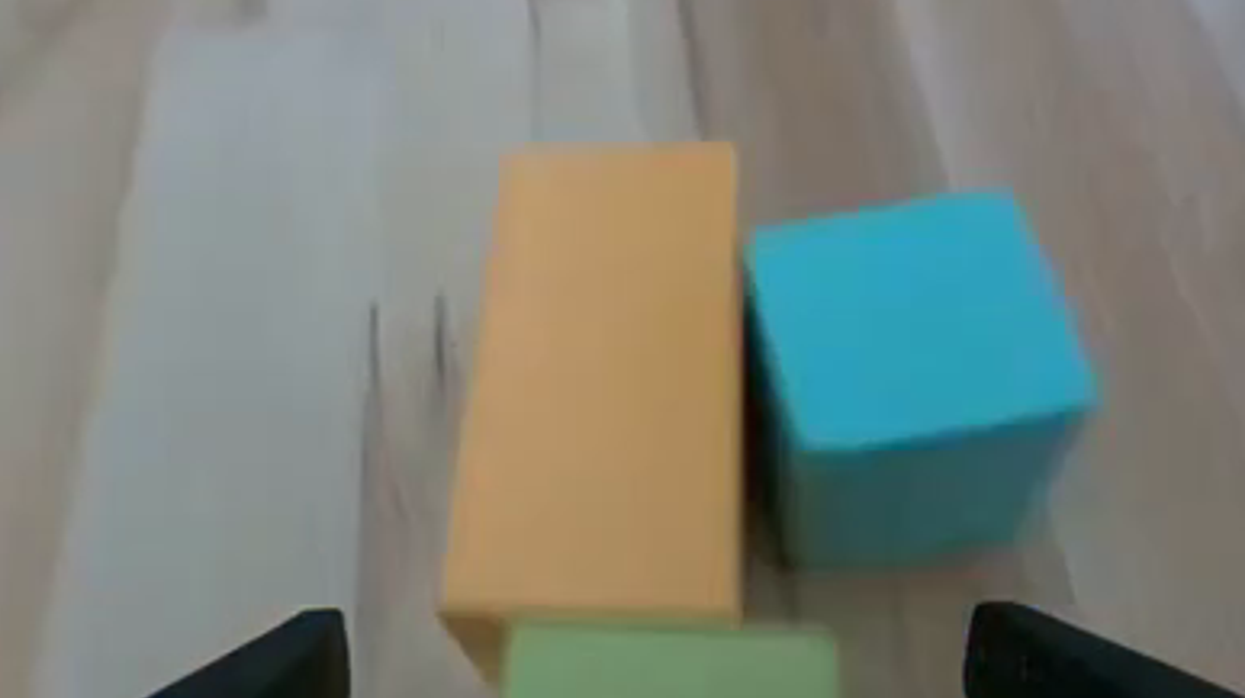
[request] Camera's view: is rightward or leftward the way to push the orange block seen at (596,496) so it ends up touching the light blue bar block seen at (918,339)?
[reply] rightward
[request] Sweeping across the image from its left edge, which of the orange block seen at (596,496) or the light blue bar block seen at (918,339) would the gripper draw level with first?
[reply] the orange block
[request] If you scatter-plot the objects' pixel coordinates on matplotlib's default y-up axes without inverting them, which of the orange block seen at (596,496) or the light blue bar block seen at (918,339) is plotted higher?
[reply] the orange block
